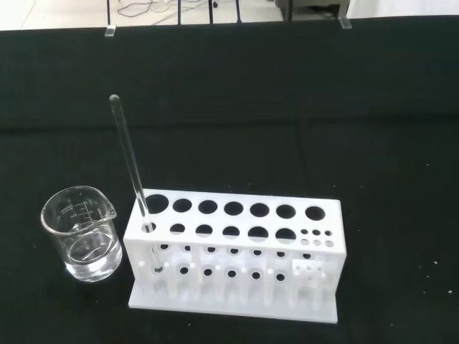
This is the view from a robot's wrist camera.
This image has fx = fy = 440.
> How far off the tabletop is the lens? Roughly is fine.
It's 46 cm up.
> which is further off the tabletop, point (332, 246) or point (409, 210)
Point (332, 246) is higher.
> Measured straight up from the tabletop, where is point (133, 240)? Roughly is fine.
It's 9 cm up.
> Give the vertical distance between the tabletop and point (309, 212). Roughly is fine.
Its height is 8 cm.
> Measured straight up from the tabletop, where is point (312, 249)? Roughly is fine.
Its height is 9 cm.
